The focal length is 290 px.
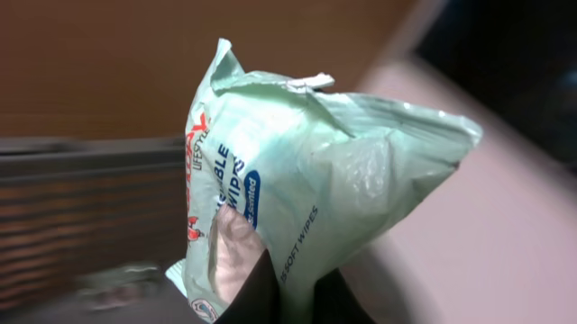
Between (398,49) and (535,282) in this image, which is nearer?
(535,282)

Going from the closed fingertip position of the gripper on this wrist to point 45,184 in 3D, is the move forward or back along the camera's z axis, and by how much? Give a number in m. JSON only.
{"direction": "forward", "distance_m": 0.159}

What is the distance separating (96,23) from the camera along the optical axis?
282 mm

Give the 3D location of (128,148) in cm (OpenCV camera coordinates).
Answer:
(-15.4, -1.3, 27.5)

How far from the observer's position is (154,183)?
319 mm

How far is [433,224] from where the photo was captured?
1.759ft

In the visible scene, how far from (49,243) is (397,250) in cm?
56.2

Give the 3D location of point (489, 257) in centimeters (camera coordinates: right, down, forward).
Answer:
(32.3, 15.5, 46.9)

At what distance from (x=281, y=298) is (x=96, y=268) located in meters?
0.400

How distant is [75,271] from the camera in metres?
0.357

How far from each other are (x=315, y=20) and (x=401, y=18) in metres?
0.189

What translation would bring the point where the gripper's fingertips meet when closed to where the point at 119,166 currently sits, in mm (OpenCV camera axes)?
(-164, -29, 186)

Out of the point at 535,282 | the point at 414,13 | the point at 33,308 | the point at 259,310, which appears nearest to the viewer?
the point at 259,310

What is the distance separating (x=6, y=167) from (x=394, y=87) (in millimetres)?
571

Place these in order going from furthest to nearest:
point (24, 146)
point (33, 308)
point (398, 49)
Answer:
point (398, 49) → point (33, 308) → point (24, 146)

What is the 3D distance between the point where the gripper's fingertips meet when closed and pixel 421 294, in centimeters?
57.8

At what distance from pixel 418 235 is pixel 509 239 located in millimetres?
147

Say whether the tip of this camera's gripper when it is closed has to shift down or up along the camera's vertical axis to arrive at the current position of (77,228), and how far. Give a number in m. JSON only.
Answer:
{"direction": "down", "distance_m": 0.036}

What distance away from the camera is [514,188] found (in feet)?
1.431

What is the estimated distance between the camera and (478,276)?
1.590 ft

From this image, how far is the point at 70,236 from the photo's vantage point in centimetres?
31.3

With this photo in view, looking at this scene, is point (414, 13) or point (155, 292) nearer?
point (155, 292)

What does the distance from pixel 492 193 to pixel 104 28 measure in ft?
1.843

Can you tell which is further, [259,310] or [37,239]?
[37,239]

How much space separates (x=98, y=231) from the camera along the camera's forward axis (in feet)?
1.080

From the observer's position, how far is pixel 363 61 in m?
0.551

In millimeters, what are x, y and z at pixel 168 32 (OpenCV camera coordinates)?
(-137, -145, 325)
